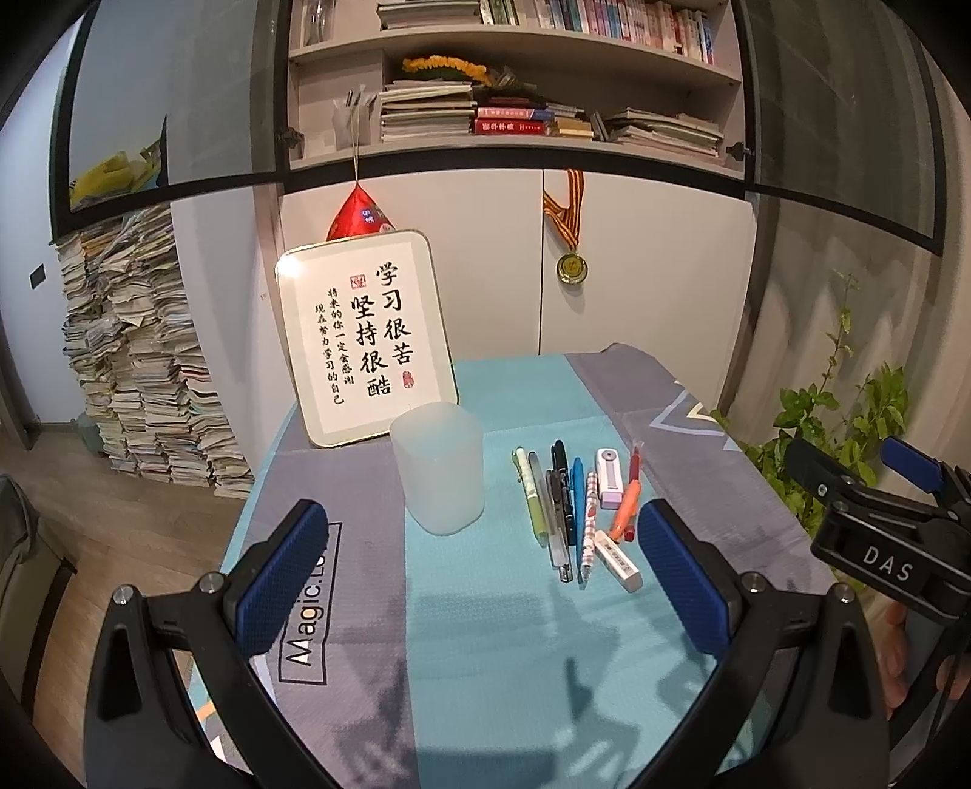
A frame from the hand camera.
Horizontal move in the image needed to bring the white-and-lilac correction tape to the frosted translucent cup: left.
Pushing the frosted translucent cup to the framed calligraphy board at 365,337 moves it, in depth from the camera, farther
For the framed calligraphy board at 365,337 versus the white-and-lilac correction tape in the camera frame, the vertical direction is up.
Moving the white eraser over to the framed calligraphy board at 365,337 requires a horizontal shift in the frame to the left.
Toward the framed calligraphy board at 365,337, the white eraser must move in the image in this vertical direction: up.
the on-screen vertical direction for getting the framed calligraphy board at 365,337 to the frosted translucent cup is down
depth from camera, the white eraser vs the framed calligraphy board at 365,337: closer
